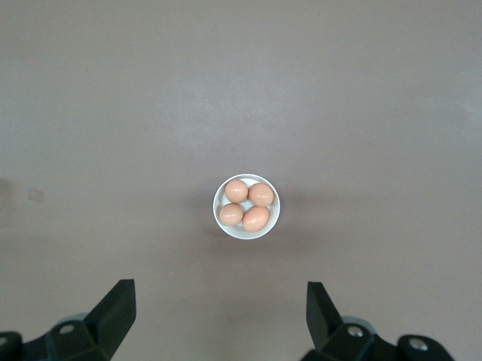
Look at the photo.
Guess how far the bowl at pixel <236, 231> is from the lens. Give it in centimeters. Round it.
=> 53 centimeters
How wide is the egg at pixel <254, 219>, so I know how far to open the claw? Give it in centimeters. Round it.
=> 4 centimeters
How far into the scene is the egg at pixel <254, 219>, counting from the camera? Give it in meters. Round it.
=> 0.52 meters
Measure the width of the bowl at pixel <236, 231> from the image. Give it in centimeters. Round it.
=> 12 centimeters
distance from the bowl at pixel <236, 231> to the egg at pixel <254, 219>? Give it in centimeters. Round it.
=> 4 centimeters
